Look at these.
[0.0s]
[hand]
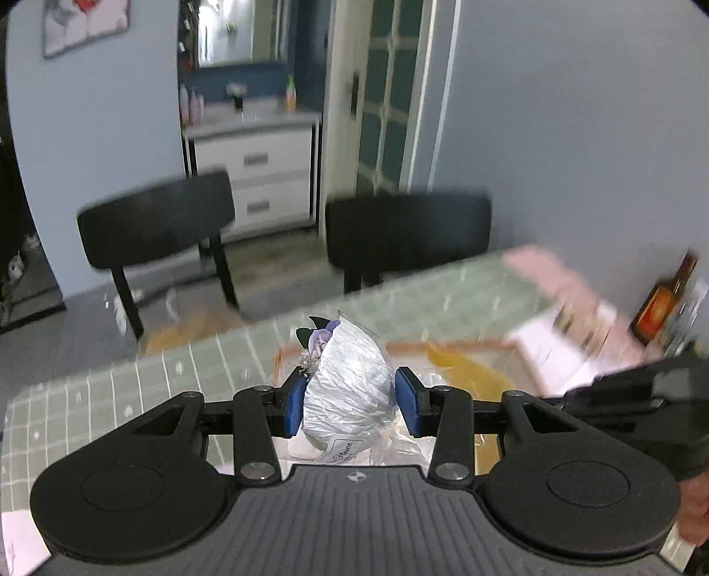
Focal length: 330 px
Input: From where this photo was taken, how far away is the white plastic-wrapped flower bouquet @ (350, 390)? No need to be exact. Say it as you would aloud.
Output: five inches
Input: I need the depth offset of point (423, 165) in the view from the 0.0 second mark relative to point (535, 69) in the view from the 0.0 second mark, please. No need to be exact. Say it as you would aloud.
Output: twenty-one inches
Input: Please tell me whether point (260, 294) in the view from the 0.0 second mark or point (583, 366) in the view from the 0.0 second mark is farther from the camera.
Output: point (260, 294) in the view from the 0.0 second mark
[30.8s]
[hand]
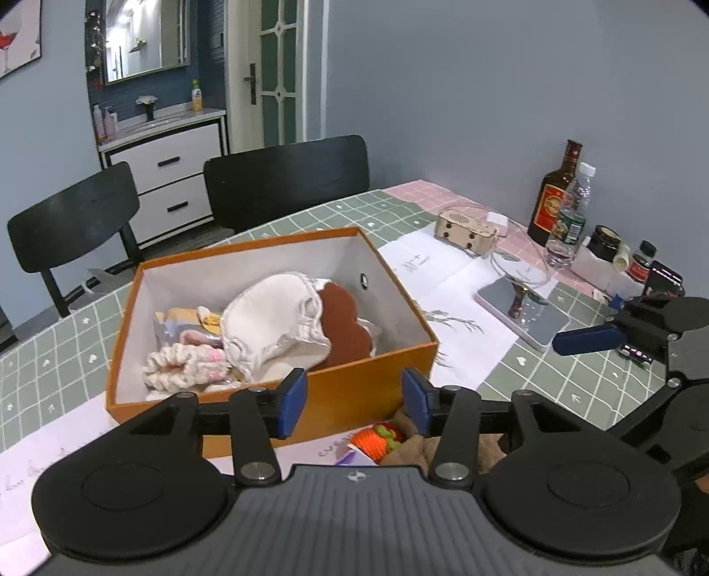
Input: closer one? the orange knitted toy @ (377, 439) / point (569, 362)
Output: the orange knitted toy @ (377, 439)
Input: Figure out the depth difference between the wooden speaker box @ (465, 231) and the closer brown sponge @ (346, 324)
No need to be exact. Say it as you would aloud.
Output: ten inches
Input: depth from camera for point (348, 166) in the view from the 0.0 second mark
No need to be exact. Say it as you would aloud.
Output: seventy-three inches
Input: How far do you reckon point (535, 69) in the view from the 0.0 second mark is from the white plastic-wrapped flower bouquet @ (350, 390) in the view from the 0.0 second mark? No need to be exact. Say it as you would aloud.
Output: thirty-seven inches
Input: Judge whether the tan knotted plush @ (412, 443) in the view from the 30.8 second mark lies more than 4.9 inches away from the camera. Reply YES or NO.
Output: YES
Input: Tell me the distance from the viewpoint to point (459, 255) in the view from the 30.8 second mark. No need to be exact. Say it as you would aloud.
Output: twenty-four inches
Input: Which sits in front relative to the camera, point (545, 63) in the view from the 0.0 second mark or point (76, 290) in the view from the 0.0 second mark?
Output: point (545, 63) in the view from the 0.0 second mark
